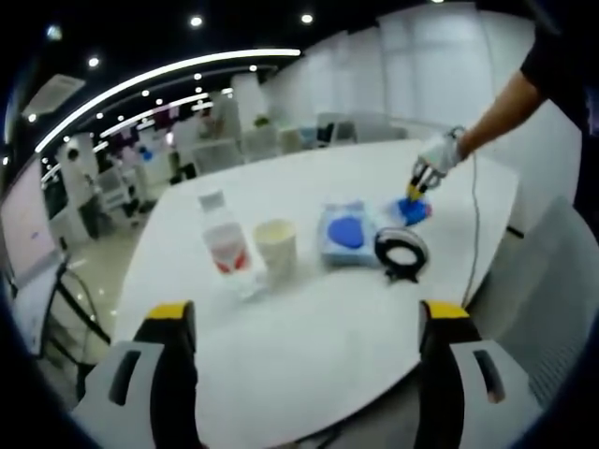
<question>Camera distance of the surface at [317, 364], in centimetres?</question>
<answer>19.6 centimeters</answer>
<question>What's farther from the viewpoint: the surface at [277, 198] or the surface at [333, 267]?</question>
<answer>The surface at [277, 198]</answer>
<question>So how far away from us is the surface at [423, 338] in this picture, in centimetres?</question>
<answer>7.3 centimeters</answer>
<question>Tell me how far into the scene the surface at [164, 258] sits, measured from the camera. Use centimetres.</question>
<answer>39.5 centimeters</answer>
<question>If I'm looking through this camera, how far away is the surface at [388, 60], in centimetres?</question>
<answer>200.6 centimeters</answer>
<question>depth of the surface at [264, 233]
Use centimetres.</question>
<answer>31.5 centimeters</answer>
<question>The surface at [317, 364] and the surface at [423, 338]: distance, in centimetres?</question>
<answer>17.5 centimeters</answer>
